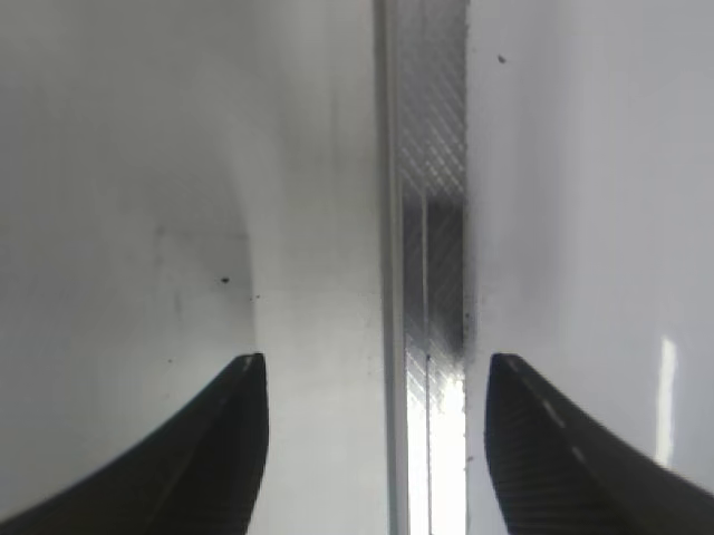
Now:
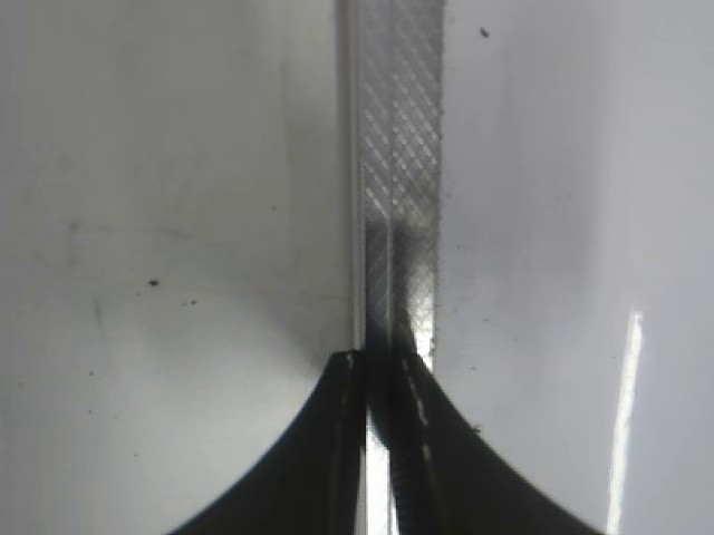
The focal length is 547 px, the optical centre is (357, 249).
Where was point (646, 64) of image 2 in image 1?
[630, 97]
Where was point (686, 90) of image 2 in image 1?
[666, 117]
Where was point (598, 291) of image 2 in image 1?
[602, 287]
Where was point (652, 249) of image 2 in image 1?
[646, 250]
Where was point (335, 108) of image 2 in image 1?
[377, 136]
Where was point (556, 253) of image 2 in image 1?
[563, 254]
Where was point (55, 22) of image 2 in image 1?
[165, 75]
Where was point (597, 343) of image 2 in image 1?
[604, 334]
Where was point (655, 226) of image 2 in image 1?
[648, 231]
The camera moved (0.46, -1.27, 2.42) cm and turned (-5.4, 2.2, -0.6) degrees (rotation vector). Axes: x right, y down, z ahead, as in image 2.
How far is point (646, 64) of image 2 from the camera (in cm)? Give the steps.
In image 1: (630, 97)
Lens distortion: small
Corrected for the turn = (630, 97) rotated by (5.4, -2.2, 0.6) degrees = (614, 46)
Parallax in x = 614 - 646 = -32 px
Pixels from centre = 614 - 357 = 257 px
Depth = (focal length * move right - pixels from centre * move ahead) / parallax = (547 * 0.46 - 257 * 2.42) / (-32) = (251.62 - 621.94) / (-32) = -370.32 / (-32) = 11.6 cm
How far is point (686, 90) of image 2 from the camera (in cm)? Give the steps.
In image 1: (666, 117)
Lens distortion: small
Corrected for the turn = (666, 117) rotated by (5.4, -2.2, 0.6) degrees = (648, 68)
Parallax in x = 648 - 686 = -38 px
Pixels from centre = 648 - 357 = 291 px
Depth = (focal length * move right - pixels from centre * move ahead) / parallax = (547 * 0.46 - 291 * 2.42) / (-38) = (251.62 - 704.22) / (-38) = -452.6 / (-38) = 11.9 cm
